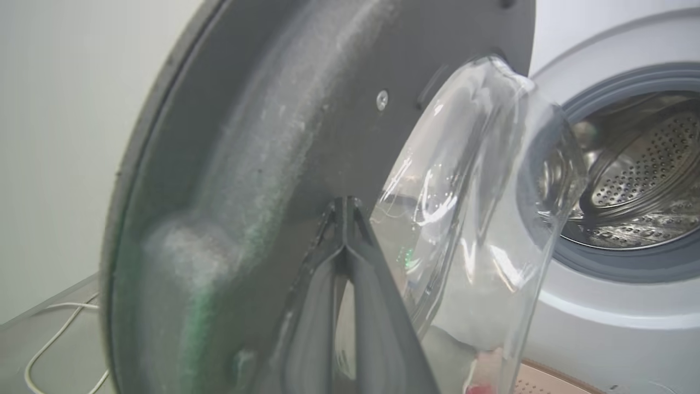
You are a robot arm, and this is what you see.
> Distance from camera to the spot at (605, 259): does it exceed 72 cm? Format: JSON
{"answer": false}
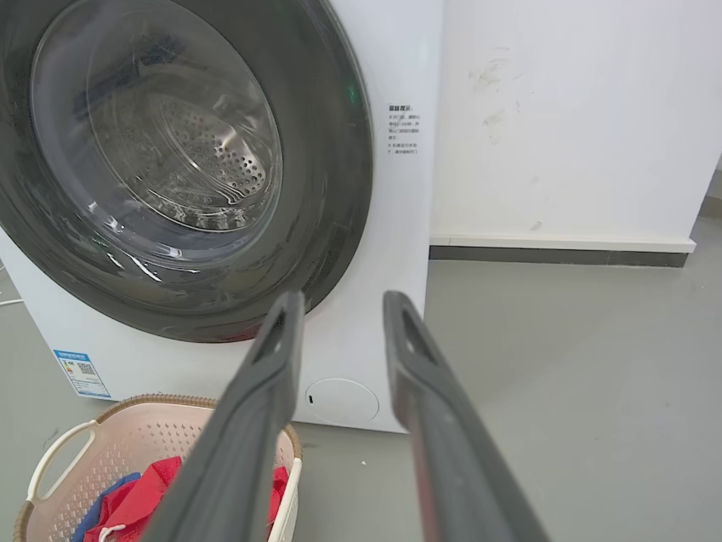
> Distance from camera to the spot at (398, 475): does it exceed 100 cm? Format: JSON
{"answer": false}
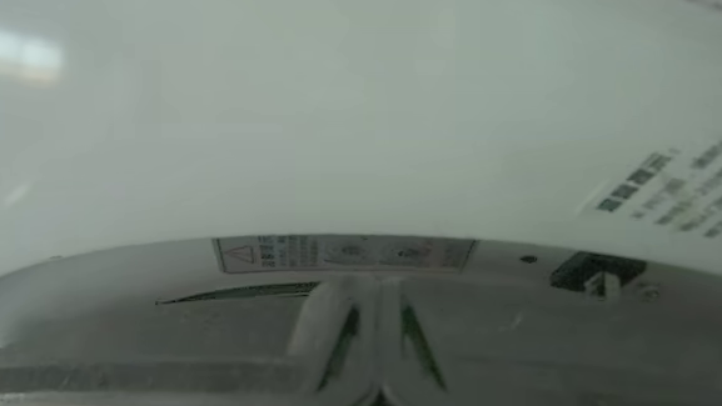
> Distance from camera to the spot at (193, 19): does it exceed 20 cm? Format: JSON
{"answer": false}
